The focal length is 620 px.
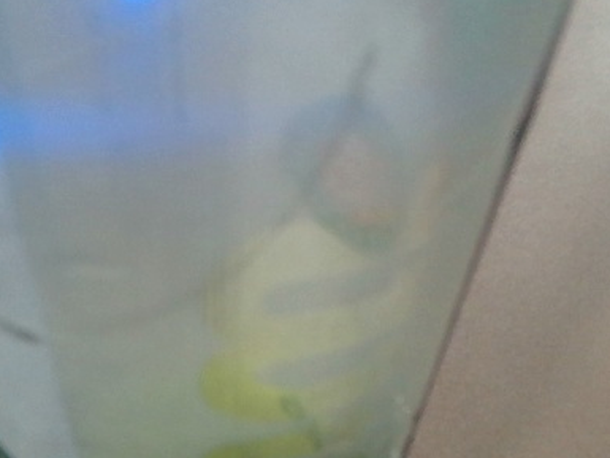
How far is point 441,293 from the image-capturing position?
18.1 centimetres

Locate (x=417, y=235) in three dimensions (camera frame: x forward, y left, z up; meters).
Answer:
(0.167, -0.029, -0.002)

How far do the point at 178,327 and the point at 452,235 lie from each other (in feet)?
0.44

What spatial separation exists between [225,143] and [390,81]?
5.14 inches

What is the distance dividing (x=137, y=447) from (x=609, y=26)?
1.861ft

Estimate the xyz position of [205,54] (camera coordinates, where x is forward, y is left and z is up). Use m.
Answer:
(0.075, 0.012, 0.022)

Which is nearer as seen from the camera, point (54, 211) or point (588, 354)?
point (54, 211)

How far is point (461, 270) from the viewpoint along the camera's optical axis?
205 millimetres

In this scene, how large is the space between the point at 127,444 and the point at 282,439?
16 mm

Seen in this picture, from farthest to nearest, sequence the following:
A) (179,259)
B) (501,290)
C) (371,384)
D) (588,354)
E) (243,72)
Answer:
(501,290) > (588,354) > (371,384) > (243,72) > (179,259)

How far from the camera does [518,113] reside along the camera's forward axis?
0.29m

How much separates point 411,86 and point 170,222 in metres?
0.17

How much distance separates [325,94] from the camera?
0.12 m

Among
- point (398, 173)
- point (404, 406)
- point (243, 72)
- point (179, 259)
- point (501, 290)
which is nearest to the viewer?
point (179, 259)

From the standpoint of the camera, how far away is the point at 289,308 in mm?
68

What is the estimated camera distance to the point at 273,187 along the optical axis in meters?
0.08

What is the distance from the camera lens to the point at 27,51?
74 millimetres

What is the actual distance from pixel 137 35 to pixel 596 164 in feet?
1.11

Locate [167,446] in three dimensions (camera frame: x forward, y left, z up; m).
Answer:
(0.062, 0.014, -0.022)

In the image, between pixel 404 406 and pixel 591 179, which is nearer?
pixel 404 406

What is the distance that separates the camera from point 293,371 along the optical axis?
6.6 centimetres

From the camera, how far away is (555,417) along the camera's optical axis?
0.22m

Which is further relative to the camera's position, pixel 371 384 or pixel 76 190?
pixel 371 384
